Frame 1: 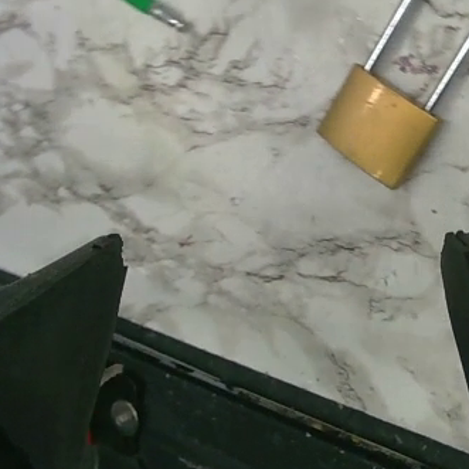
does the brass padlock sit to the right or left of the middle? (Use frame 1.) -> Right
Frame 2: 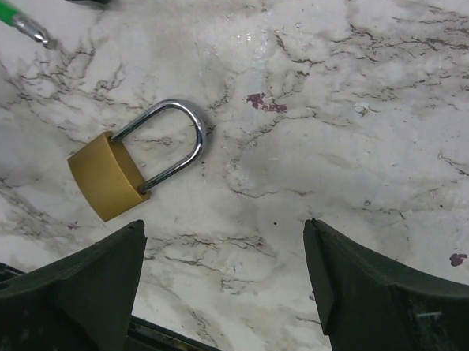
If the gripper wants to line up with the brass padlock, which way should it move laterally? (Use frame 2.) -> Left
